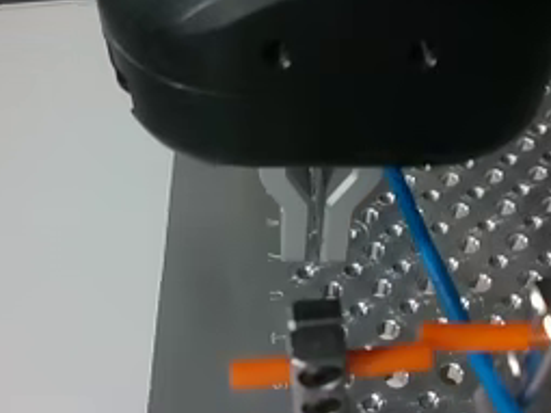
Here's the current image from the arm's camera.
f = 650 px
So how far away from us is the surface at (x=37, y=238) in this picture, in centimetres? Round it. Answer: I'd say 34 centimetres.
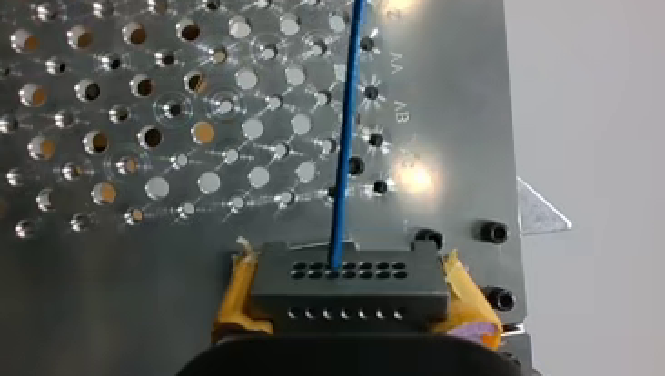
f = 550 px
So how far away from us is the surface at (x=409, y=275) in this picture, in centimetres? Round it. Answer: I'd say 12 centimetres.
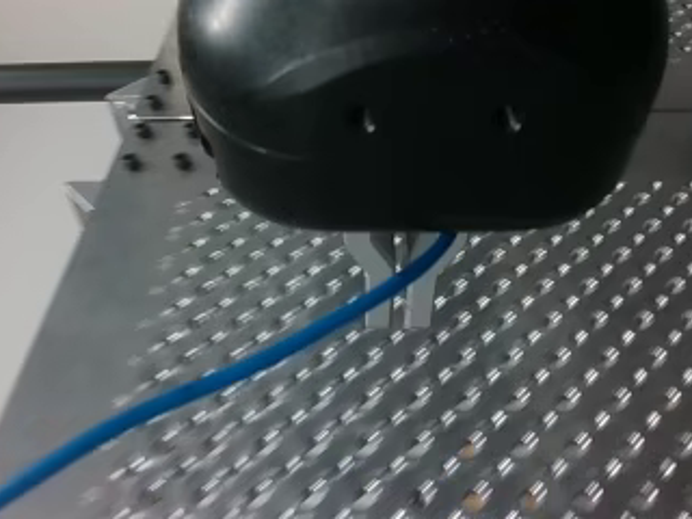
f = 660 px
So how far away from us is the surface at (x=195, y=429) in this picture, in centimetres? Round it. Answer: I'd say 26 centimetres.
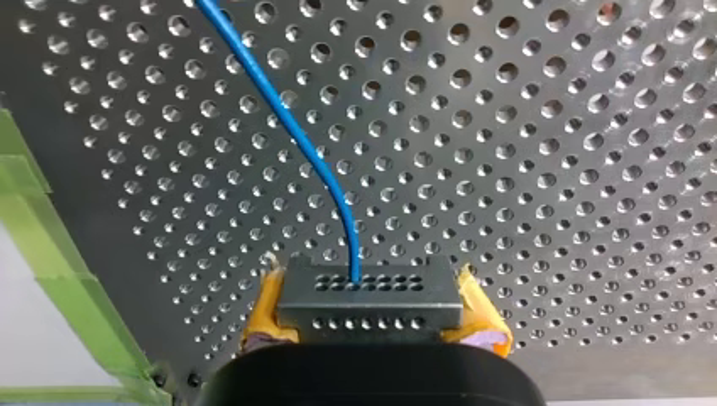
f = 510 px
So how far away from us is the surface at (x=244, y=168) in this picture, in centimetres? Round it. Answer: I'd say 27 centimetres.
